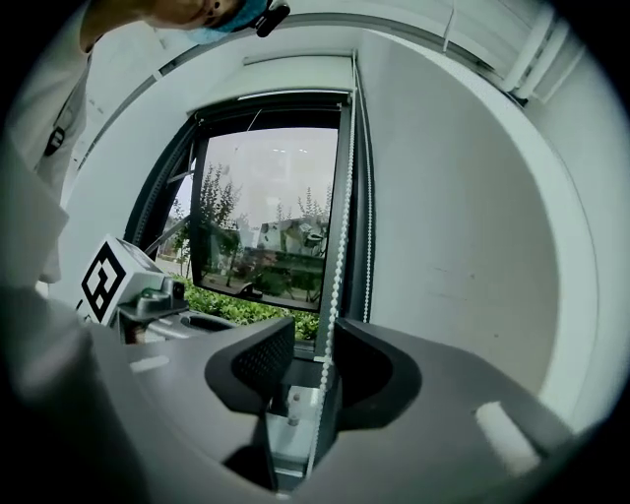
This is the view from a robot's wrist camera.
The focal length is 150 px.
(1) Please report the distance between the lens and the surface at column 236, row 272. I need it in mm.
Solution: 608 mm
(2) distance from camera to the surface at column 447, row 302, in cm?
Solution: 7.1 cm
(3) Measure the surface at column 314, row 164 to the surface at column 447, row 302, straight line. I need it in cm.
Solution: 58.0 cm
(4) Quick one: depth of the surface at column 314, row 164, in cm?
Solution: 52.3 cm
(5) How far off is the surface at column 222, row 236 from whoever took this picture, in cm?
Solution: 58.5 cm
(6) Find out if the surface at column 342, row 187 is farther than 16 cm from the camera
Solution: Yep
